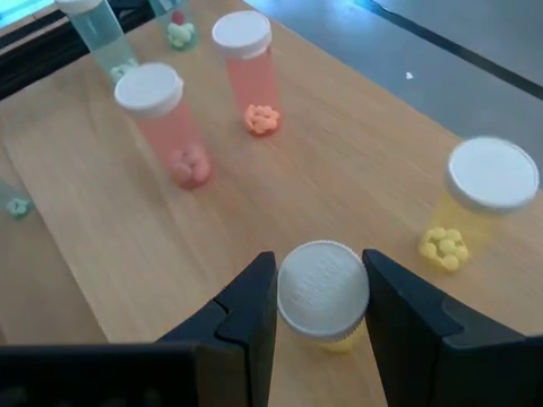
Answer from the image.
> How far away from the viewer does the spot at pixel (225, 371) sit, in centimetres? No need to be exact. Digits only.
5
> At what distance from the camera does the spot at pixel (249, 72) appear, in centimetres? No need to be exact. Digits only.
17
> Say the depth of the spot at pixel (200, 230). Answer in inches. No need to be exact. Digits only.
7
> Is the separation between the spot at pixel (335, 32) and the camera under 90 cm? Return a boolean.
false
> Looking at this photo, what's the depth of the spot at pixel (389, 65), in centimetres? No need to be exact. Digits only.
159
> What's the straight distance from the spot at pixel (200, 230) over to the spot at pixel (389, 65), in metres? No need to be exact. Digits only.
1.64
